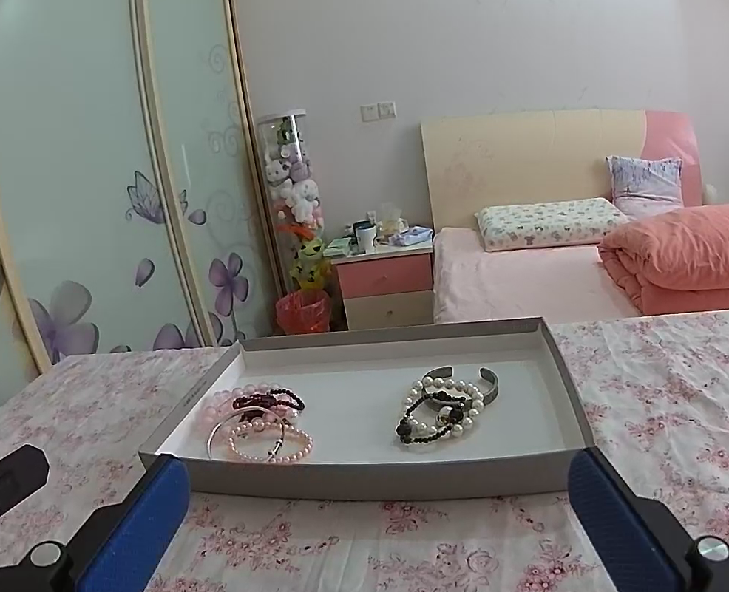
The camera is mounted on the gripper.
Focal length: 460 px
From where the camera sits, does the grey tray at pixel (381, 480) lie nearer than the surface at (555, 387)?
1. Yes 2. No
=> 1
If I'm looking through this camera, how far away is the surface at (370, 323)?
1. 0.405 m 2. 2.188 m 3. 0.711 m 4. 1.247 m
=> 2
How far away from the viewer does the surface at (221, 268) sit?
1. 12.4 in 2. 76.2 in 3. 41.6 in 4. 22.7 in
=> 2
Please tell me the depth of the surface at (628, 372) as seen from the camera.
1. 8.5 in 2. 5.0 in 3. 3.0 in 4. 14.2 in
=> 4
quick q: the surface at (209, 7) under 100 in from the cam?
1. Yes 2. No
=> 1
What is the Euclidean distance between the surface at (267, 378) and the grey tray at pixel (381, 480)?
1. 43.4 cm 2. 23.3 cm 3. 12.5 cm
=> 2
